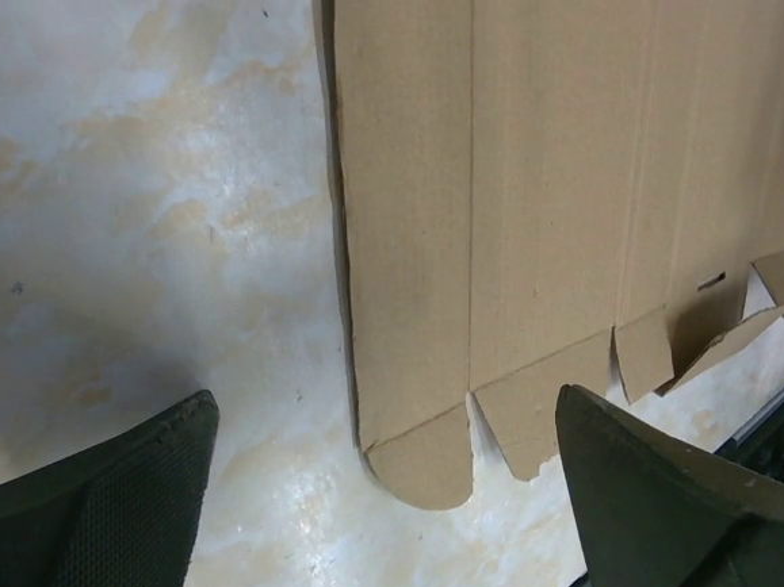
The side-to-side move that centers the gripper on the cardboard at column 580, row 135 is 7.1 cm to the right.
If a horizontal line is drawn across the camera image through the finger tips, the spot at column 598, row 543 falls below it.
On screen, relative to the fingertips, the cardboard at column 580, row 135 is higher.
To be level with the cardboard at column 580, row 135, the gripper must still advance 11.2 cm.
